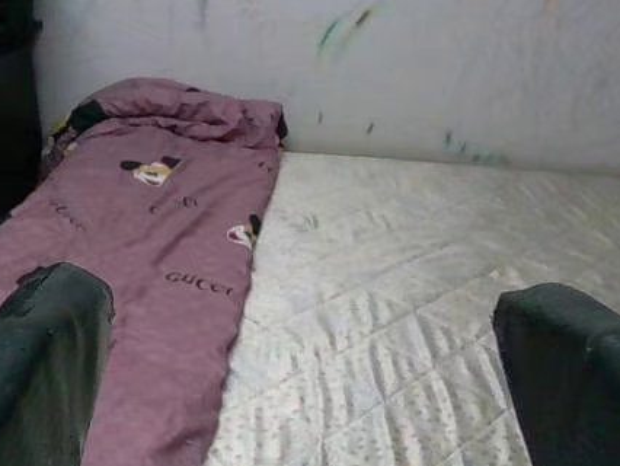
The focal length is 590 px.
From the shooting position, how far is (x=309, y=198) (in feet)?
3.837

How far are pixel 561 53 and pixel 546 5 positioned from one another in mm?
108

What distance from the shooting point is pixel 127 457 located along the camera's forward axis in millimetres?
518

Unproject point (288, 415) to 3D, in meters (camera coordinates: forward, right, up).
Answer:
(0.627, -0.023, -0.197)

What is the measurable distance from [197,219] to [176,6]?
579mm

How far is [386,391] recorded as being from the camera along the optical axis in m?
0.680

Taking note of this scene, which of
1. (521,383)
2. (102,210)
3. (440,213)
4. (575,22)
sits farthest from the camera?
(575,22)

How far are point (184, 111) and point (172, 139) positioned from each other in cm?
7.2

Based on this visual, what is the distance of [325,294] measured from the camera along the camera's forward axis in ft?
2.802

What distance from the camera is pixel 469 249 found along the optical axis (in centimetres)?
102.9

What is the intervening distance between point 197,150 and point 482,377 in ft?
2.514

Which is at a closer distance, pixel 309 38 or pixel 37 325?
pixel 37 325

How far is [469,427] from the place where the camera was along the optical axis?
64.0cm

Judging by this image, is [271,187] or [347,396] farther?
[271,187]

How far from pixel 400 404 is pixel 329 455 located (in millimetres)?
117

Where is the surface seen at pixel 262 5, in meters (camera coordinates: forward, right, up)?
(1.307, -0.105, 0.489)

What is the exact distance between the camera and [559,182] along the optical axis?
1380 mm

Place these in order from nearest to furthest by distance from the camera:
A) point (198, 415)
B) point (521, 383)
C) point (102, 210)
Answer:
1. point (521, 383)
2. point (198, 415)
3. point (102, 210)

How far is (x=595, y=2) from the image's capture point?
132.9 cm

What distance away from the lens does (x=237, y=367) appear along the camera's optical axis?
27.24 inches

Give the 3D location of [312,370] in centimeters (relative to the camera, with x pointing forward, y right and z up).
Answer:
(69.9, 0.2, -16.4)

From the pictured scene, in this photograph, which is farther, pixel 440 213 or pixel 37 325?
pixel 440 213

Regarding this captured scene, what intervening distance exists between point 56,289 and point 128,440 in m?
0.513
